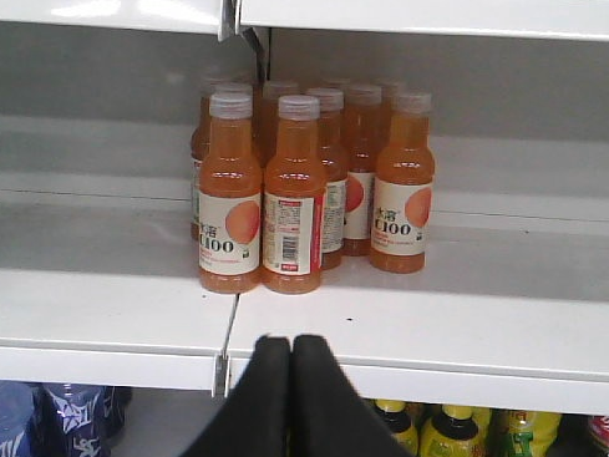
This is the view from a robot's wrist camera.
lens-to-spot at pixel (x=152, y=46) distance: 77.6 centimetres
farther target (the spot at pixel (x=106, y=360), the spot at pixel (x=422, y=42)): the spot at pixel (x=422, y=42)
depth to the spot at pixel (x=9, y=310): 57.4 centimetres
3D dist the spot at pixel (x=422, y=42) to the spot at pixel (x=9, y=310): 55.8 centimetres
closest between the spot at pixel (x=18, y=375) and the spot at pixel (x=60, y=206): the spot at pixel (x=18, y=375)
